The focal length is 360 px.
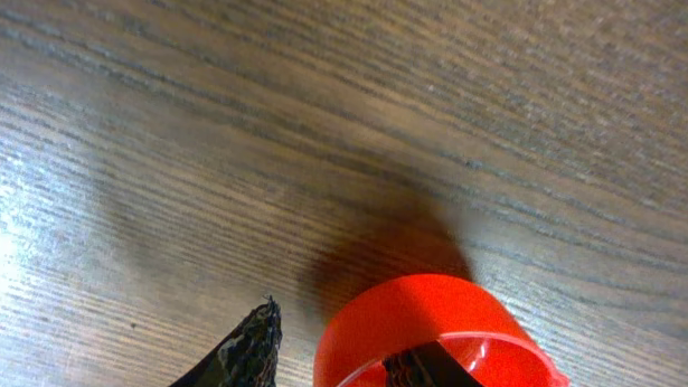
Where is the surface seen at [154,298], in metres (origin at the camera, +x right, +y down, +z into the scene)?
(-0.054, 0.030, 0.102)

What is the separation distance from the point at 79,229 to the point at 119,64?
45 millimetres

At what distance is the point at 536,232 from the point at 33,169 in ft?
0.44

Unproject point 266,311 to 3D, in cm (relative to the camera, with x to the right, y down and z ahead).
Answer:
(-1.9, 2.8, 8.7)

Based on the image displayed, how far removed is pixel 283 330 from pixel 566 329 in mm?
90

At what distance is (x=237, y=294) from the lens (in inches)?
4.07

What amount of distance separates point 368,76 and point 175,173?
5.5 centimetres

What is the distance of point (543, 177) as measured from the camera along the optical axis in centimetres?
10.0

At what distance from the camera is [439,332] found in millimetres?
73

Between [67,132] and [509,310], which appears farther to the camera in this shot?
[509,310]

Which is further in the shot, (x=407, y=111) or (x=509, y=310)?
(x=509, y=310)

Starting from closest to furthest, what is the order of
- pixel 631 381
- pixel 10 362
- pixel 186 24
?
pixel 186 24
pixel 10 362
pixel 631 381

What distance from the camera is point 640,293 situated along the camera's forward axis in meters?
0.12

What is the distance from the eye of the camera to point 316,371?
8.7 cm

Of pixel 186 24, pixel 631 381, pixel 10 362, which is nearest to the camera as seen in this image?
pixel 186 24

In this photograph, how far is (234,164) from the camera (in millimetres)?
93

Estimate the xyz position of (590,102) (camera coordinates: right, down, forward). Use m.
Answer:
(0.064, -0.024, 0.095)

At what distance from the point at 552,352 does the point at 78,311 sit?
0.481ft

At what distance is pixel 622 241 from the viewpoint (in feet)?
0.36

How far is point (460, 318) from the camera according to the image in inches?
2.99

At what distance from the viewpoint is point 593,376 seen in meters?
0.12

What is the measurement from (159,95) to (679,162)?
14.0 centimetres
